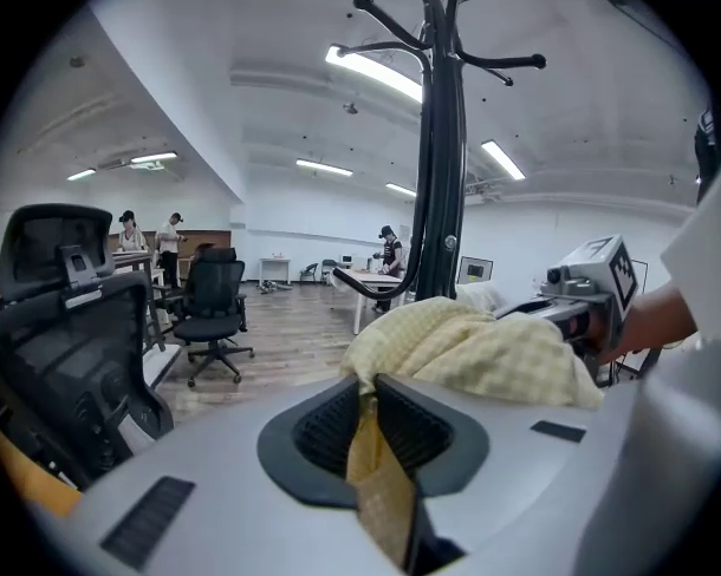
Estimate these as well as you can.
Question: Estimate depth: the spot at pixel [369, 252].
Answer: About 5.53 meters.

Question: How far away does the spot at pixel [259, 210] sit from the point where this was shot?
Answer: 3.98 meters, roughly.

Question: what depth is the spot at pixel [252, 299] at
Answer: Around 3.26 meters.

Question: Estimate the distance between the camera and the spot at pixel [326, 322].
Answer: Around 2.66 meters.

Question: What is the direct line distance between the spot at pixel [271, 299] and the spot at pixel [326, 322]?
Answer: That's roughly 1.53 meters.

